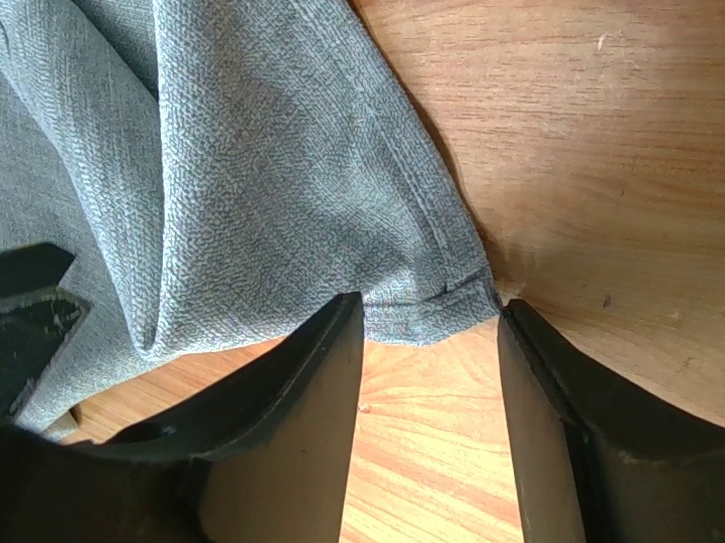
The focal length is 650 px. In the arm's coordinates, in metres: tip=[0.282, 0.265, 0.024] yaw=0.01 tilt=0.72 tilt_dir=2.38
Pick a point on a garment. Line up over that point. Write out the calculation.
Garment: pixel (125, 100)
Spot straight below the gripper: (445, 300)
Offset right in the image ≈ -0.100 m
Offset up in the image ≈ 0.039 m
Image right, in the arm's axes = (cos(yaw), sin(yaw)) = (cos(0.01), sin(0.01)) = (1.000, 0.010)
Image up, in the arm's axes = (-sin(yaw), cos(yaw)) = (-0.010, 1.000)
Move = offset right × image right + offset up × image up = -0.100 × (1.000, 0.010) + 0.039 × (-0.010, 1.000) = (-0.100, 0.038) m
Target = tip + move = (0.282, 0.265) + (-0.100, 0.038) = (0.182, 0.303) m
Length of the move = √((-0.100)² + 0.038²) = 0.107 m
Lined up before moving (within 0.02 m)? 0.107 ≥ 0.02, so no
